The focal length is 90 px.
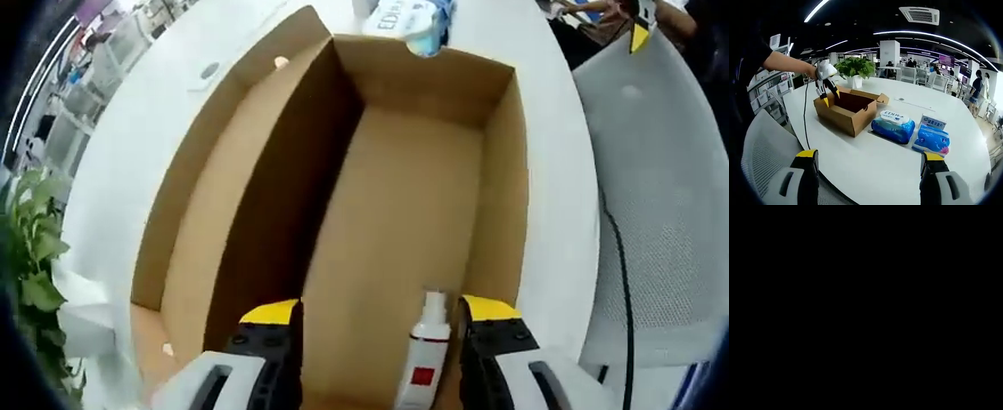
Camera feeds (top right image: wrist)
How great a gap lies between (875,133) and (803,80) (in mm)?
2922

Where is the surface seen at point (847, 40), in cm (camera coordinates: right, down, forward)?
(-130.1, -409.2, 402.4)

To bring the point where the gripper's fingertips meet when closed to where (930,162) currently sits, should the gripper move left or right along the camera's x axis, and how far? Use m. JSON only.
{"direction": "right", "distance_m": 0.053}

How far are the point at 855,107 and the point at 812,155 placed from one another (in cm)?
38.7

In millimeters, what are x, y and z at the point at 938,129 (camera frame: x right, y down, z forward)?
(242, 68, 244)

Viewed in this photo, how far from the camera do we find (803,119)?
1.326 ft

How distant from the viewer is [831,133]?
0.33 metres

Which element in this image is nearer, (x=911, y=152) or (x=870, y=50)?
(x=911, y=152)

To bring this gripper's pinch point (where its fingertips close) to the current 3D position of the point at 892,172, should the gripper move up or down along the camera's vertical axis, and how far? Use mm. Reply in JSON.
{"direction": "down", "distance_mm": 114}

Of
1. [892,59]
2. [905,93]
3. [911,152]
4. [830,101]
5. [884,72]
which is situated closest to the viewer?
[911,152]

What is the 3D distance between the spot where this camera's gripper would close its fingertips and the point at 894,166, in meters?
0.15

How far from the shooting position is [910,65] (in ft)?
7.29

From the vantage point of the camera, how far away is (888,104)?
0.53m

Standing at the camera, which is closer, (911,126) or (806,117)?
(911,126)

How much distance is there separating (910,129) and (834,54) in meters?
6.95

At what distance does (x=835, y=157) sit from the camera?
0.778 ft

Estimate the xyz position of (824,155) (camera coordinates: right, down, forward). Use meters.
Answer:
(-0.148, 0.147, 0.239)

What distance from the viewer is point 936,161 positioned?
0.07 meters

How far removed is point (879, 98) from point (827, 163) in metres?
0.33

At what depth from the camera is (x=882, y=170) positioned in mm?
204

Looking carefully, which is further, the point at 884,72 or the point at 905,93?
the point at 884,72

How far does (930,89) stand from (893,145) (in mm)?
930

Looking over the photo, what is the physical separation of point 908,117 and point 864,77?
60.0 centimetres

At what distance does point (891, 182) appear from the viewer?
0.17 metres

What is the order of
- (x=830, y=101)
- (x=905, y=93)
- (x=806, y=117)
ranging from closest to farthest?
1. (x=806, y=117)
2. (x=830, y=101)
3. (x=905, y=93)

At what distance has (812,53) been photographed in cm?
453.0

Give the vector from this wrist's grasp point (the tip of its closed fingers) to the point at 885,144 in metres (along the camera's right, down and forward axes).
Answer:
(0.039, 0.060, 0.158)
